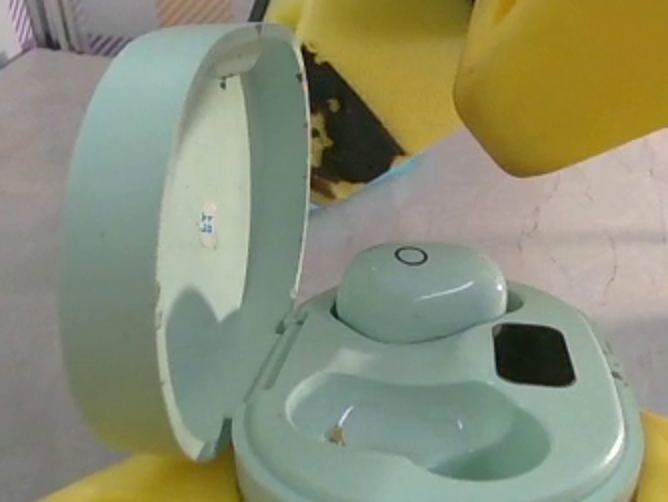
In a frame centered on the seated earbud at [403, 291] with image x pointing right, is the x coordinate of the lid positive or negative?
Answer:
negative
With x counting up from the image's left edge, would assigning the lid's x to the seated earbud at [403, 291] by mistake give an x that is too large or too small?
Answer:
too small
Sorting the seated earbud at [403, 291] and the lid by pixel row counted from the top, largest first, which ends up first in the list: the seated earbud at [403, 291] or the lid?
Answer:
the seated earbud
